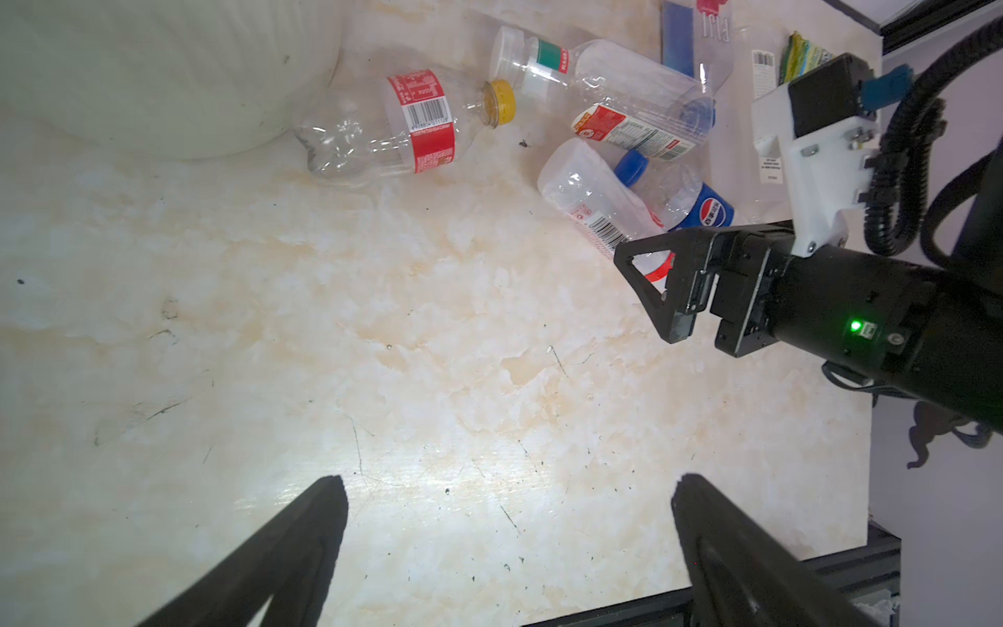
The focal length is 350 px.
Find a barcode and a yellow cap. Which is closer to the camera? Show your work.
Barcode: pixel (426, 114), depth: about 23.6 cm
Yellow cap: pixel (499, 85), depth: about 27.3 cm
Depths: 23.6 < 27.3
Closer to the camera: barcode
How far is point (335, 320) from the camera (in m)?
0.270
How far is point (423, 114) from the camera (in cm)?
23.5
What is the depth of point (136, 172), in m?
0.231
